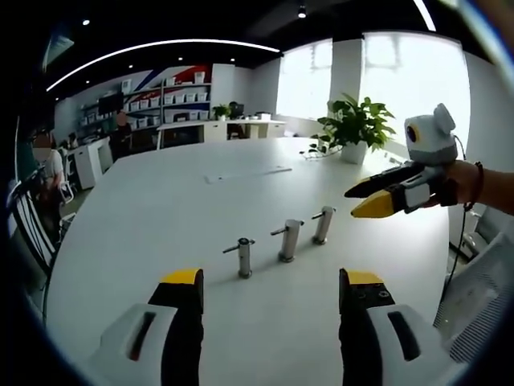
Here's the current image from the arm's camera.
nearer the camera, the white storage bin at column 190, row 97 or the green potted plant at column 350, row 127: the green potted plant
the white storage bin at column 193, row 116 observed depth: 439.5 centimeters
